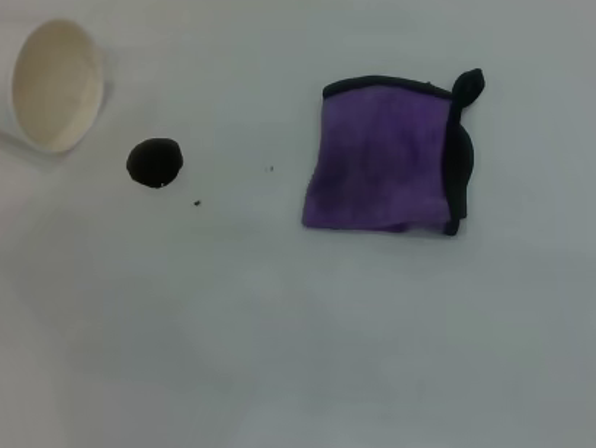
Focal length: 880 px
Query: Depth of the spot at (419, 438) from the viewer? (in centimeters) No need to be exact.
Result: Approximately 49 cm.
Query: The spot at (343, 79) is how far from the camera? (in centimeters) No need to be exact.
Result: Depth: 65 cm.
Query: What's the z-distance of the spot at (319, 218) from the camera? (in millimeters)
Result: The camera is 576 mm from the spot at (319, 218).
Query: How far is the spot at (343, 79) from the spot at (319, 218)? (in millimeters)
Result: About 125 mm, straight-line.
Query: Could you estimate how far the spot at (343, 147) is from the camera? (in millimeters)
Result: 599 mm, roughly.
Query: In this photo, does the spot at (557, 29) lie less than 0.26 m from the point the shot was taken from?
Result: No.
